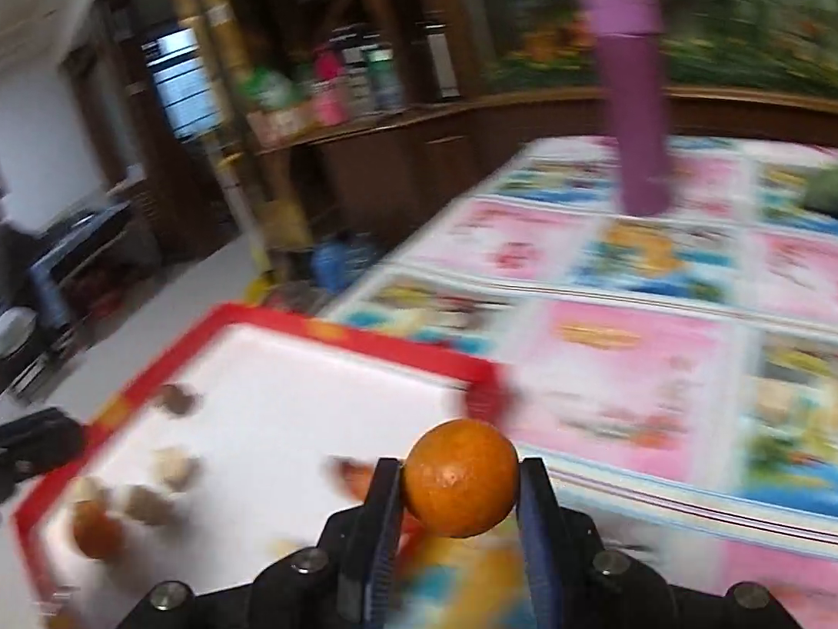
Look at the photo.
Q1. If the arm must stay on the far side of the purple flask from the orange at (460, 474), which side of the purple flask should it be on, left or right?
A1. right

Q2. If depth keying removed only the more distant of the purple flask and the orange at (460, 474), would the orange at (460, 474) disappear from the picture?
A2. no

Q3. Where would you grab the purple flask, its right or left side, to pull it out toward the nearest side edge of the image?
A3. right

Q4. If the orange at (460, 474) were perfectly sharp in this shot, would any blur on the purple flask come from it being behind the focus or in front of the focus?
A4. behind the focus

